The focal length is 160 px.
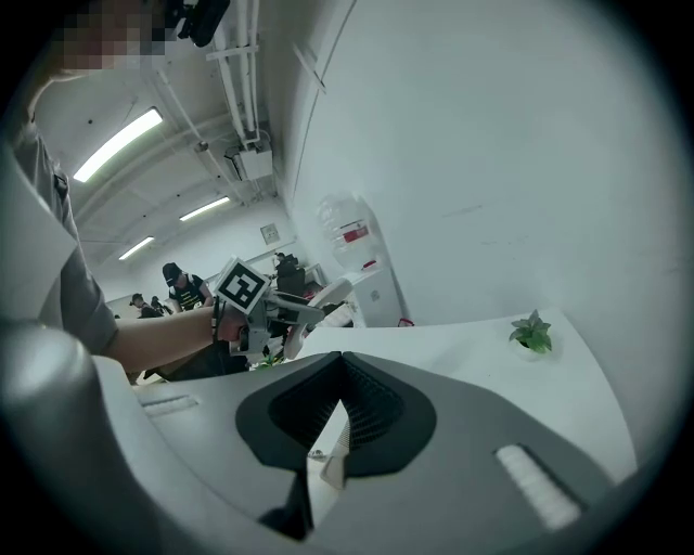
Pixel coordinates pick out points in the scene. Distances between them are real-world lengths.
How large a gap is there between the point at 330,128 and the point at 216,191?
3.780 meters

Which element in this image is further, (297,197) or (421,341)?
(297,197)

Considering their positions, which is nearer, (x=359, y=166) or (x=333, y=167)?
(x=359, y=166)

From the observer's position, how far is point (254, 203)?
13.649 ft

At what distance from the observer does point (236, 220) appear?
403.4 centimetres

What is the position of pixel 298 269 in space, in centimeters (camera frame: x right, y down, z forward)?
(-58.8, -6.2, 200.7)

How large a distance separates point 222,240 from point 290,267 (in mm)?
3416

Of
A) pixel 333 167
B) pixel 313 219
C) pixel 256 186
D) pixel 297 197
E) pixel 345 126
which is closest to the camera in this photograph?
pixel 345 126

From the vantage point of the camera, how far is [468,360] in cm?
30.5

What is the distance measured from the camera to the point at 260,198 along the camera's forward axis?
164.66 inches

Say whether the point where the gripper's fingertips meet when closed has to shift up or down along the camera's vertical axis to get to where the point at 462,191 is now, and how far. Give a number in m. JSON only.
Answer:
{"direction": "up", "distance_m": 0.317}

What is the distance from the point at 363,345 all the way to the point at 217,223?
5210 millimetres

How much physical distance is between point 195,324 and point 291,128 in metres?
2.184

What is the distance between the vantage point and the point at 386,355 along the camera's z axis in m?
0.443

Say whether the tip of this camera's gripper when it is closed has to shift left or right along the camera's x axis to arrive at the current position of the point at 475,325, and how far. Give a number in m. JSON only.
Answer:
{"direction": "right", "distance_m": 0.376}

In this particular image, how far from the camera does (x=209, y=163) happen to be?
7.164 feet

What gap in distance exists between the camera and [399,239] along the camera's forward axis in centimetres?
81.9

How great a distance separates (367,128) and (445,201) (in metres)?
0.521

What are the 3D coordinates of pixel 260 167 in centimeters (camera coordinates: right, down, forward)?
(-149.1, -187.7, 239.9)

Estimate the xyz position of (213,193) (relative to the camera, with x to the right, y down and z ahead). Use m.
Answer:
(-3.124, -1.905, 3.015)

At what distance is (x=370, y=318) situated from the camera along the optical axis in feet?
3.155

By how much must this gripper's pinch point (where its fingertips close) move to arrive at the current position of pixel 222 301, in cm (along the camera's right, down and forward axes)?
(-19.4, -0.8, 12.4)

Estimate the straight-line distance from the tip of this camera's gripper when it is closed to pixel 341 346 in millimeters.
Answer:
496

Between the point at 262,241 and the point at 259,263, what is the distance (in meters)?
0.668

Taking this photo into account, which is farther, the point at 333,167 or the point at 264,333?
the point at 333,167

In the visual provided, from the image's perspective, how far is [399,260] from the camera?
35.08 inches

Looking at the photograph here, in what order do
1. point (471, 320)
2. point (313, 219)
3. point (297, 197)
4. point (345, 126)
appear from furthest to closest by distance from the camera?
point (297, 197), point (313, 219), point (345, 126), point (471, 320)
